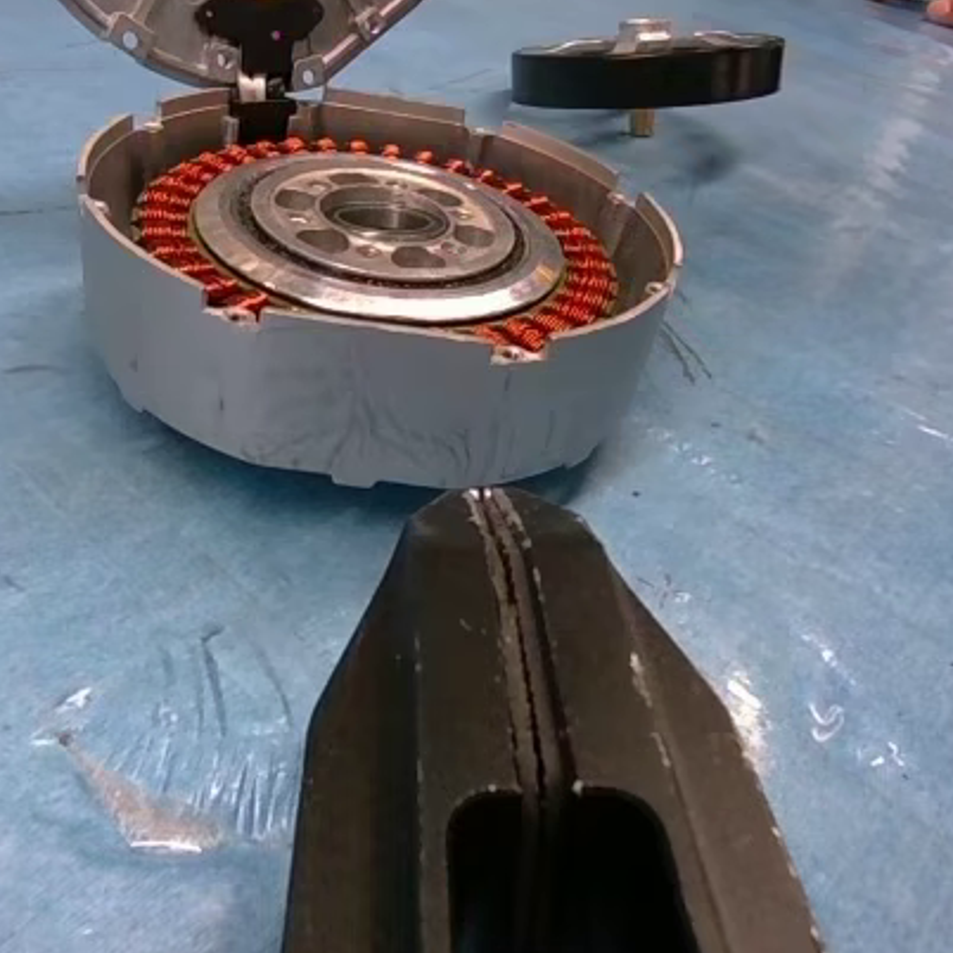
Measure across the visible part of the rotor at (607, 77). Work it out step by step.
Real size ~ 7.9 cm
Edges: (513, 77), (781, 77)
Apparent size = 781 - 513 = 268 px
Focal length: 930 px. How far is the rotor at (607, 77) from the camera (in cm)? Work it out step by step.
Depth = focal length * real size / apparent size = 930 * 7.9 / 268 = 27.4 cm
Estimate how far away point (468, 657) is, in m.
0.068
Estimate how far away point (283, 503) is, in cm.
13.7
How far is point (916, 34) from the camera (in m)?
0.572
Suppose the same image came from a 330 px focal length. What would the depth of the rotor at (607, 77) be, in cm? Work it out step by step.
Depth = focal length * real size / apparent size = 330 * 7.9 / 268 = 9.7 cm
